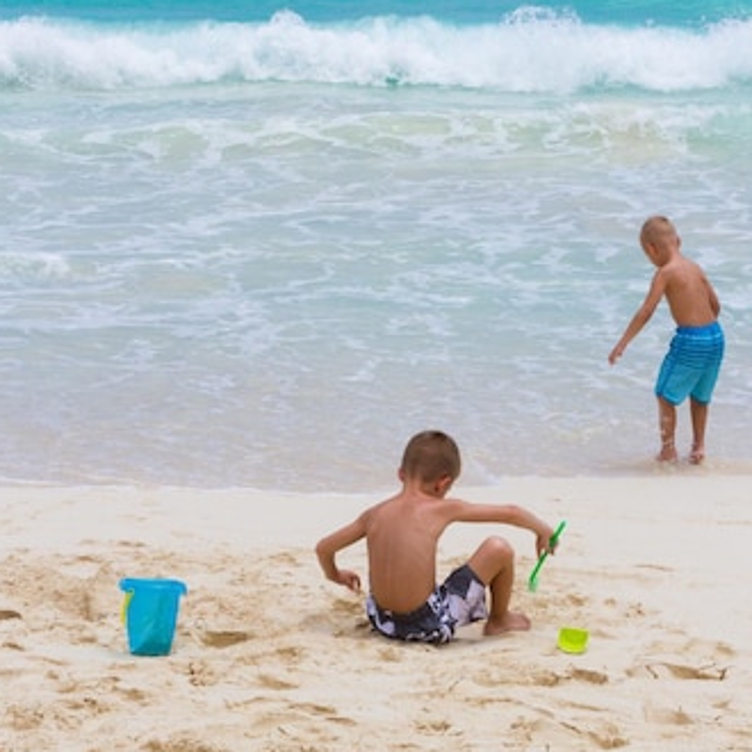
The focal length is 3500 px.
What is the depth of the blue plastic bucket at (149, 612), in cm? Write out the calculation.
Edges: (153, 577), (153, 656)
Actual size ≈ 23.0 cm
Size in the image = 656 - 577 = 79 px
Distance from the camera = focal length * actual size / size in the image = 3500 * 23.0 / 79 = 1019.0 cm
